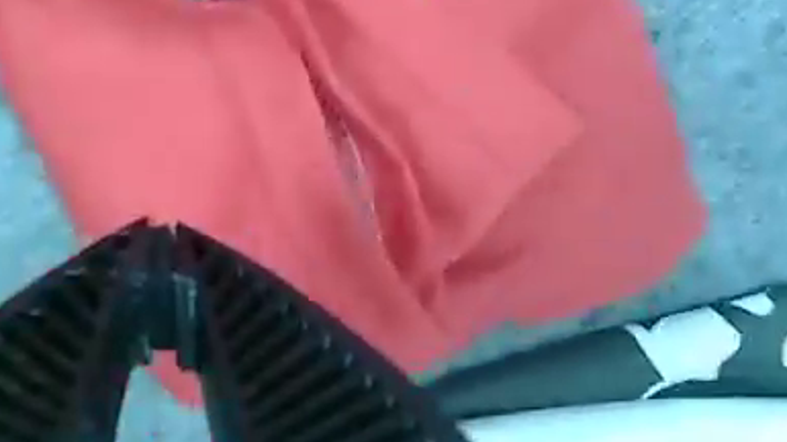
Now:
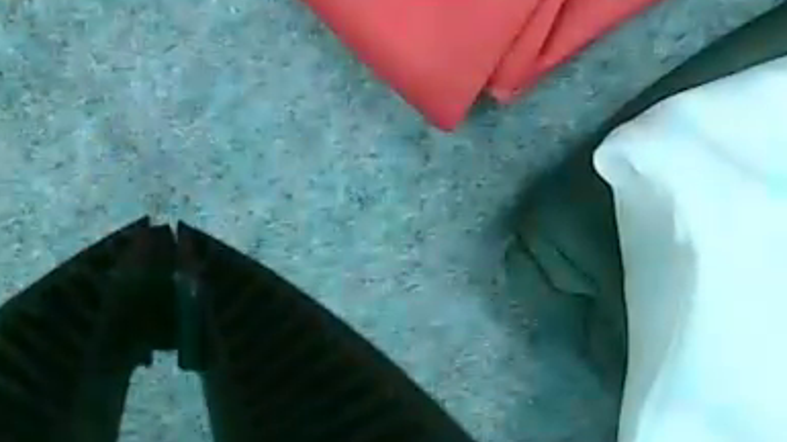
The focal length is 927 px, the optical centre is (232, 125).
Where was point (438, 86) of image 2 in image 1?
hidden
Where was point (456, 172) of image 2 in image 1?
hidden
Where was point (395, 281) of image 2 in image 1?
out of view
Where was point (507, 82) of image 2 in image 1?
hidden
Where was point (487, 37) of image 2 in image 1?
hidden
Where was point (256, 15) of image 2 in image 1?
hidden
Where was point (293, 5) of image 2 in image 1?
hidden
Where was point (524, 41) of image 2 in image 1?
hidden
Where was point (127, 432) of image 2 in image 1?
out of view
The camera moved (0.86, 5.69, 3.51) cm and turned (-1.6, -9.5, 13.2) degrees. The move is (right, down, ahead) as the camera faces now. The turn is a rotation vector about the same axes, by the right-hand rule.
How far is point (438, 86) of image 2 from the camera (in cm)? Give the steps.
In image 1: hidden, so can't triangulate
Depth ≈ 17.9 cm
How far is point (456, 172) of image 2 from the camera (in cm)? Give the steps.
In image 1: hidden, so can't triangulate
Depth ≈ 21.2 cm
